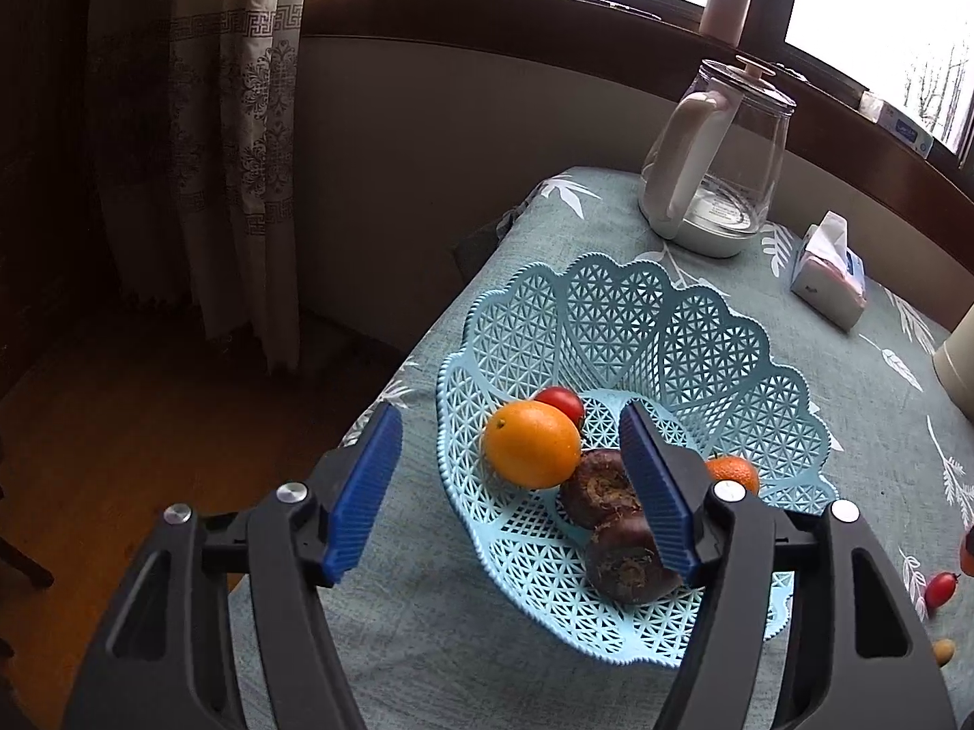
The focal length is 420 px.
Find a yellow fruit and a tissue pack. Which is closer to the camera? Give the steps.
Yellow fruit: at (532, 443), depth: about 16.0 cm
Tissue pack: at (827, 273), depth: about 35.3 cm
Comparison: 16.0 < 35.3
Closer to the camera: yellow fruit
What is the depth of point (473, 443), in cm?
16.9
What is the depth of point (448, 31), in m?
0.58
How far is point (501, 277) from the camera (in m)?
0.29
